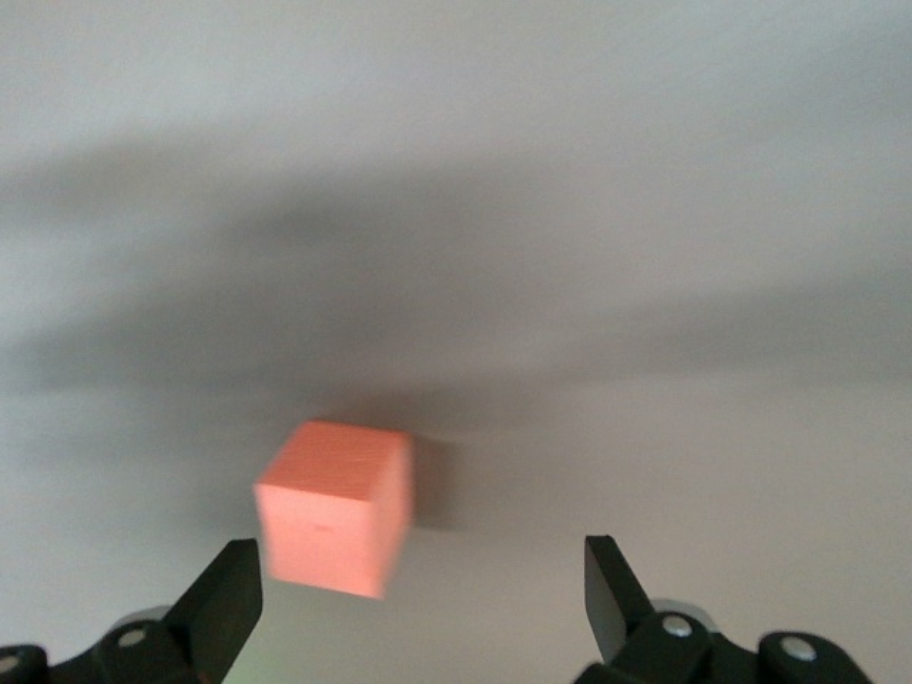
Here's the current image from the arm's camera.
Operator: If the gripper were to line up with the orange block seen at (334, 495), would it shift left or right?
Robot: left
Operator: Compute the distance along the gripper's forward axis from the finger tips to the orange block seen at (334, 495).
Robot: 0.086 metres
